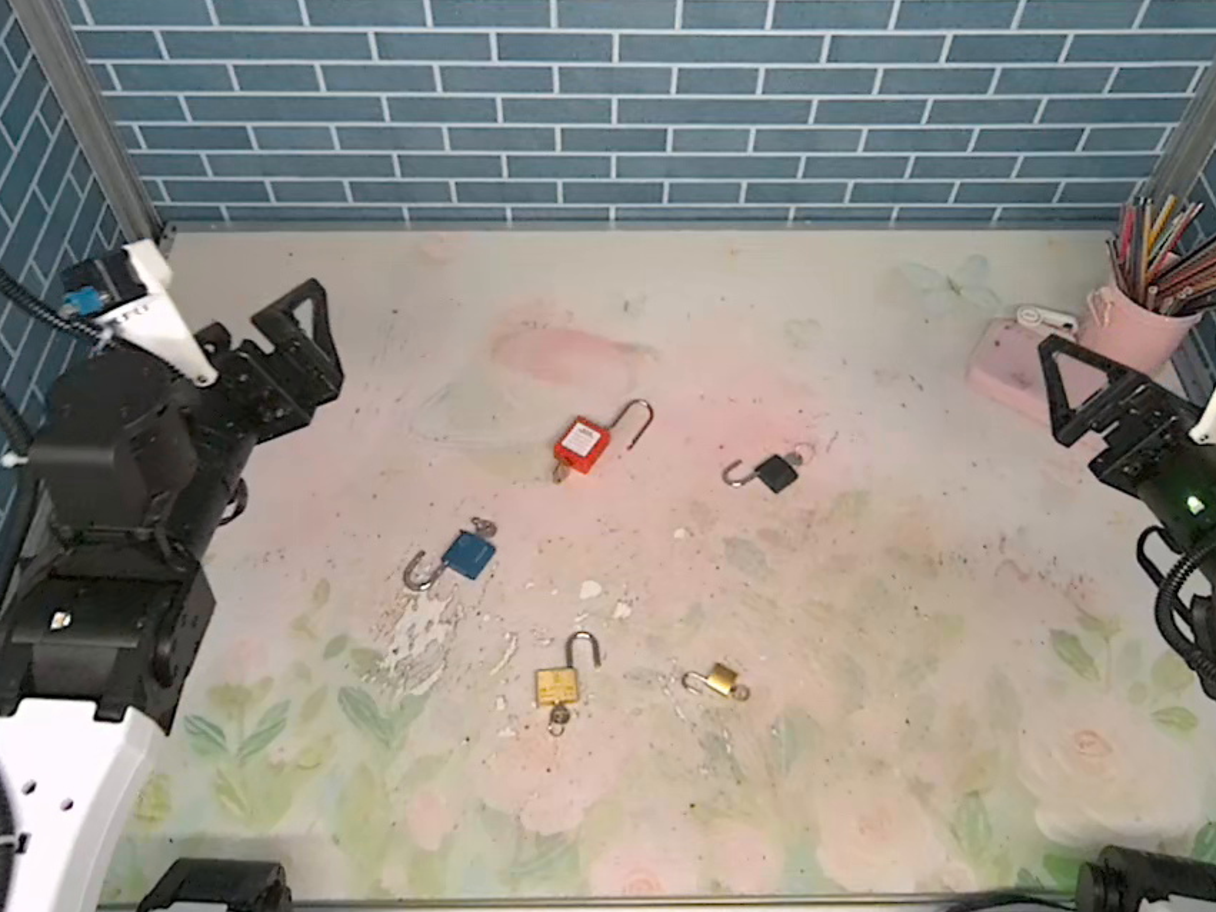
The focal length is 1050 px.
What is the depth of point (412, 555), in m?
0.97
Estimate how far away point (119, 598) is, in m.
0.50
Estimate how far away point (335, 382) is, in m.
0.64
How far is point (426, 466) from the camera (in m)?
1.03
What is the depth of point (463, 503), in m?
1.01
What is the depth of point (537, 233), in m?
1.26
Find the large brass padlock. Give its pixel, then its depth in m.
(553, 685), 0.886 m
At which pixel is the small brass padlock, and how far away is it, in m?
(723, 679), 0.891 m
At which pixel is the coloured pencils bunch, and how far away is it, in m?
(1160, 252), 1.060 m
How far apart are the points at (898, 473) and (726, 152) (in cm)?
40.2
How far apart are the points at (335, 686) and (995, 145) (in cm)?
89.0
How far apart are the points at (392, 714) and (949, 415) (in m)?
0.61
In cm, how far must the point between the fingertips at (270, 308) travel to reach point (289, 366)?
9.2
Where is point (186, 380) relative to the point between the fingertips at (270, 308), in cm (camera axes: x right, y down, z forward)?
-1.9, 4.4, -9.2
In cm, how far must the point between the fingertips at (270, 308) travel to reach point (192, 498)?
20.2
